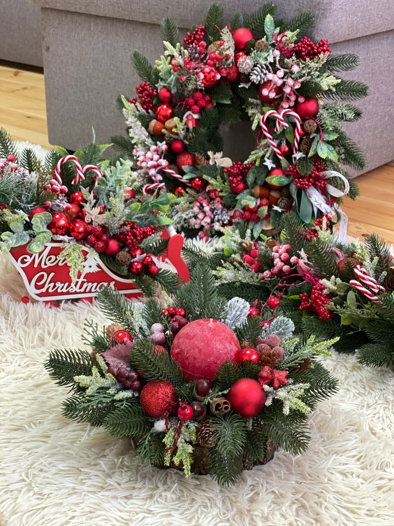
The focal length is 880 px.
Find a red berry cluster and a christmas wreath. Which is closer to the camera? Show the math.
Red berry cluster: pixel (307, 178), depth: about 152.8 cm
Christmas wreath: pixel (194, 379), depth: about 99.7 cm
Depths: 99.7 < 152.8
Closer to the camera: christmas wreath
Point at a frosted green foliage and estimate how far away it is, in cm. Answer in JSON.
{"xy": [181, 446], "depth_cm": 94.1}
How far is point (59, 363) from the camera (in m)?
1.01
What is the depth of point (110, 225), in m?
1.33
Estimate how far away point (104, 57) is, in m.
1.96
